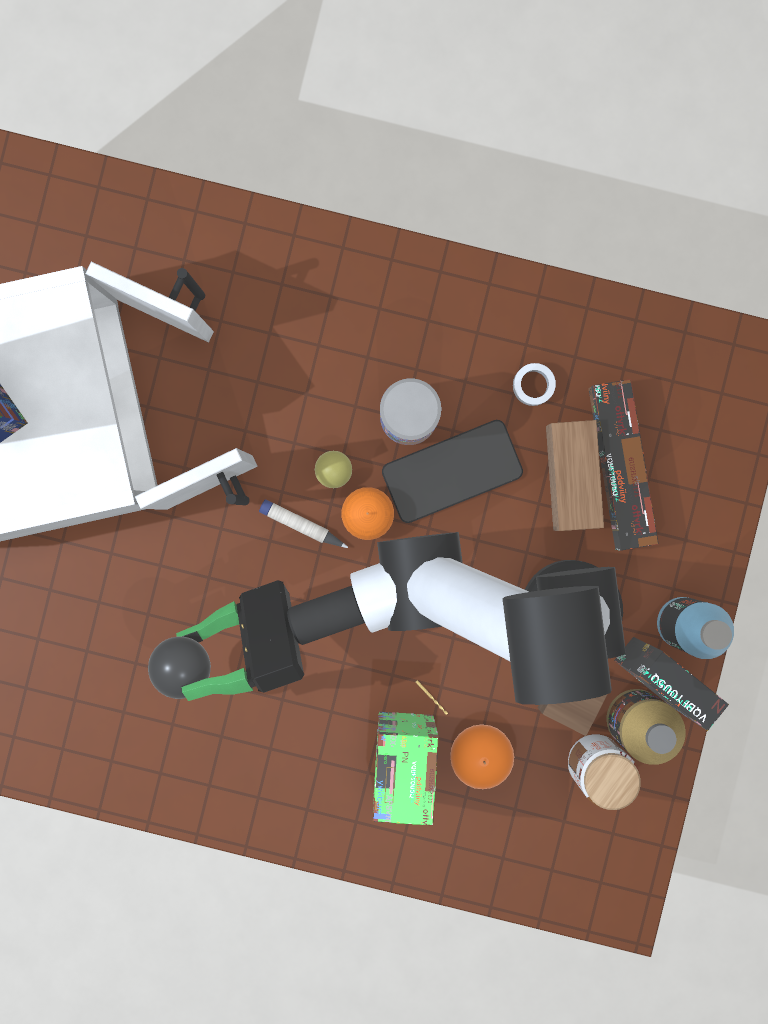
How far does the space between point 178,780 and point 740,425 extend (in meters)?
0.767

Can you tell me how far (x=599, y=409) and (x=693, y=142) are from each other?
0.836m

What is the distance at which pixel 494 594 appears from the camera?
1.338 meters

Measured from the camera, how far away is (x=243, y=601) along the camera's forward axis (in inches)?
60.99

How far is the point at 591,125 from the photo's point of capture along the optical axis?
2.253 metres

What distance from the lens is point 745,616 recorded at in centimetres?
225.1

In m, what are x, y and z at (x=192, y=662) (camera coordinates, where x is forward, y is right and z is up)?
(1.504, -0.202, -0.159)

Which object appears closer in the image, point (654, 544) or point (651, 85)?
point (654, 544)

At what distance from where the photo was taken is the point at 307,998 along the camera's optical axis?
2249mm

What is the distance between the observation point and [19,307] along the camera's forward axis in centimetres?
146.4

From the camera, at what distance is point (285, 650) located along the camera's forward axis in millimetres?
1483

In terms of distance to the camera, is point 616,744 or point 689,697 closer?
point 689,697

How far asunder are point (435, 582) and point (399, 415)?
0.670 feet

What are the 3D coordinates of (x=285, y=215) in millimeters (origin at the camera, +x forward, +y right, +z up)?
(1647, -114, 342)

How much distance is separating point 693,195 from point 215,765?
1.210 metres

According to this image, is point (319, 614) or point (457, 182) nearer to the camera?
point (319, 614)

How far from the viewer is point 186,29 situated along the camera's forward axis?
7.393 feet
